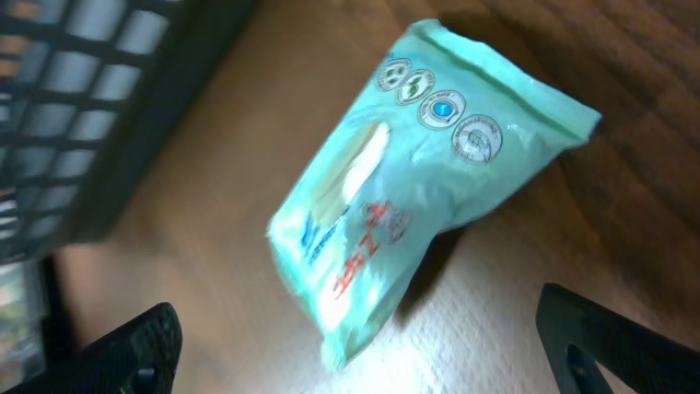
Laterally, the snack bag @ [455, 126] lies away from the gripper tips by 1.3 inches right.
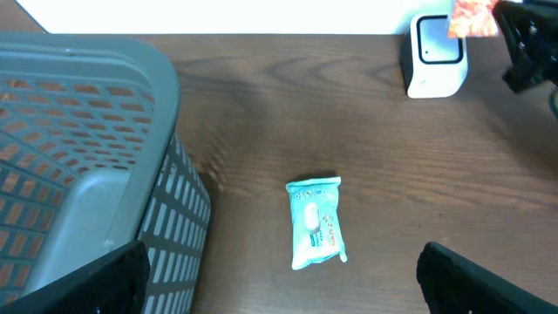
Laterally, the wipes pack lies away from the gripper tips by 2.1 inches right.
